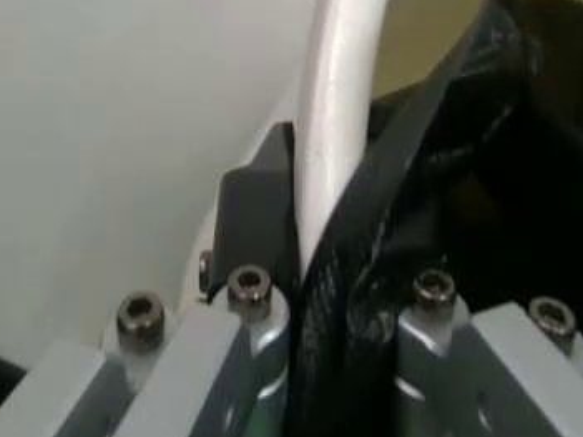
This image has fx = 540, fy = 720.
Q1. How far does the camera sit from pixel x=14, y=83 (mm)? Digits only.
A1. 416

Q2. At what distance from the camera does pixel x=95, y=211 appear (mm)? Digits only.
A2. 481

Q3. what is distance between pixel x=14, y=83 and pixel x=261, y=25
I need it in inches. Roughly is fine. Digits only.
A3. 8

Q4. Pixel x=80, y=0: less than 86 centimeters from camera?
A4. yes

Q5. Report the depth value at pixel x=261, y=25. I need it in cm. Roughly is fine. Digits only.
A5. 43

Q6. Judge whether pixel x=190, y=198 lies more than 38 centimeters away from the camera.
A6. yes

